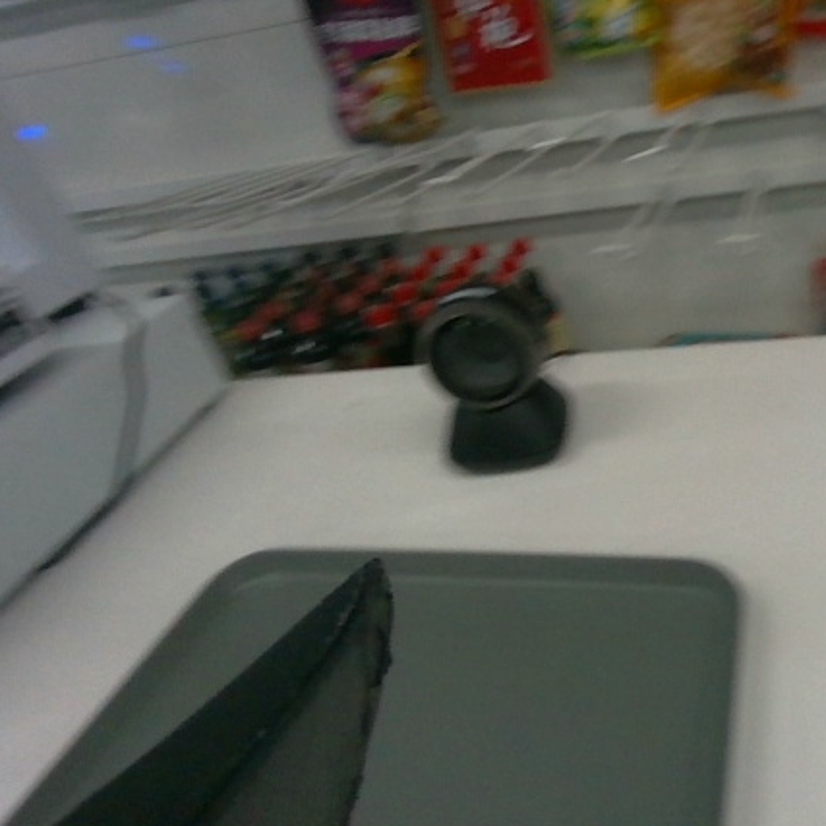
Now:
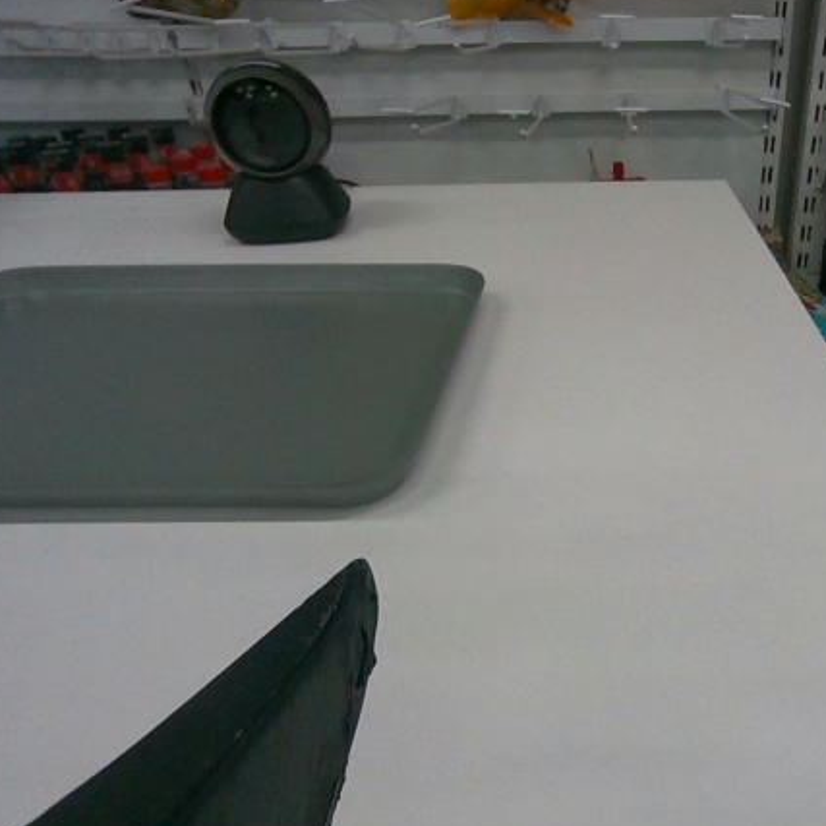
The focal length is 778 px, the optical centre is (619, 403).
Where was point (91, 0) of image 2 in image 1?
[316, 135]
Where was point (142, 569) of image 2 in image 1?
out of view
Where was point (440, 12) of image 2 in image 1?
[644, 98]
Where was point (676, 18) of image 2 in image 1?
out of view
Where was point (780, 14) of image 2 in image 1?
out of view
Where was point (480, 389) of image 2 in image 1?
[761, 815]
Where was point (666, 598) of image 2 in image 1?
out of view
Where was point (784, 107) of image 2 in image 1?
out of view
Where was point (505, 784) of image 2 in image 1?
out of view
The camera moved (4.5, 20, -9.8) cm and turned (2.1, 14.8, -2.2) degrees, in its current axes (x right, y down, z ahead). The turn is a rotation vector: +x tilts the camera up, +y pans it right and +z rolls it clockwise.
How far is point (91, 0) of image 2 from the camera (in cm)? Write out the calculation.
In image 1: (316, 135)
Lens distortion: small
Corrected for the turn = (316, 135) rotated by (-2.1, -14.8, 2.2) degrees = (71, 112)
Disparity in y = 112 − 0 = 112 px
Pixels from centre = 112 − 403 = -291 px
Depth = (focal length × move down − pixels from centre × move ahead) ÷ disparity = (778 × 20 − (-291) × (-9.8)) ÷ 112 = (15560 − 2851.8) ÷ 112 = 12708.2 ÷ 112 = 113.5 cm
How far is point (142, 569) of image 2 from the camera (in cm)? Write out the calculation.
In image 1: out of view, so can't triangulate
Depth ≈ 30.4 cm
